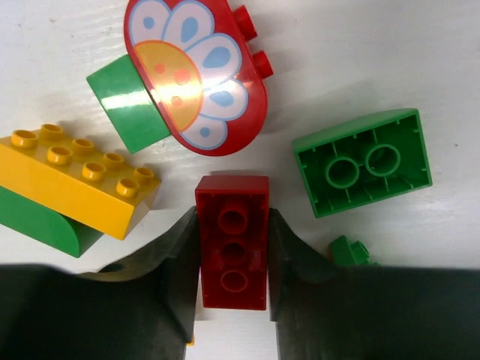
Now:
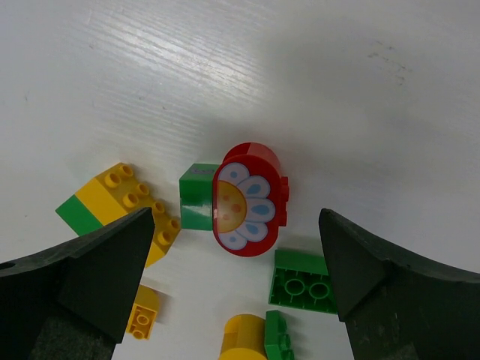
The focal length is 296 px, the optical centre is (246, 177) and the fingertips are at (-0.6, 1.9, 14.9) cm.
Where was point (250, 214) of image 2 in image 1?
[206, 75]
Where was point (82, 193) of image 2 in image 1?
out of view
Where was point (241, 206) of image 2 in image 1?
[186, 69]
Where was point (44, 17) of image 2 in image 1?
out of view
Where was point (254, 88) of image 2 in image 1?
out of view
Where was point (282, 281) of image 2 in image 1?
[318, 171]
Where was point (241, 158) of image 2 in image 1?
out of view
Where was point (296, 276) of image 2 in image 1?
[336, 153]
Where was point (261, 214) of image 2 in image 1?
[222, 66]
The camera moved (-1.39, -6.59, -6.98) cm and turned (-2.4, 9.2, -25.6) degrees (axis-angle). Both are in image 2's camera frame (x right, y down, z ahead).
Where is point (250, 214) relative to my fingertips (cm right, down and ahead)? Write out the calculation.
In image 1: (206, 75)
Lens distortion: small
Without the rotation = (206, 75) rotated by (2.4, -9.2, 25.6) degrees = (210, 41)
Shift in y = 41 - 214 = -173 px
Pixels from centre = 41 - 177 = -136 px
Depth = (focal length * move down - pixels from centre * move ahead) / shift = (296 * (-6.59) - (-136) * (-6.98)) / (-173) = (-1950.64 - 949.28) / (-173) = -2899.92 / (-173) = 16.8 cm
Right of the camera = (x - centre x) * depth / focal length = (250 - 246) * 16.8 / 296 = 0.2 cm
Down from the camera = (y - centre y) * depth / focal length = (214 - 177) * 16.8 / 296 = 2.1 cm
From the fingertips = (right, down, depth) - fingertips = (0.2, 2.1, 16.8) - (-0.6, 1.9, 14.9) = (0.8, 0.2, 1.9) cm
Between the fingers? maybe
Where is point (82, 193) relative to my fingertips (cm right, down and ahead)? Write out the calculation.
In image 1: out of view, so can't triangulate
Estimated depth ~ 17.2 cm
Right of the camera ~ -9.7 cm
Down from the camera ~ 0.9 cm
From the fingertips = (right, down, depth) - fingertips = (-9.7, 0.9, 17.2) - (-0.6, 1.9, 14.9) = (-9.1, -1.0, 2.3) cm
Between the fingers? no
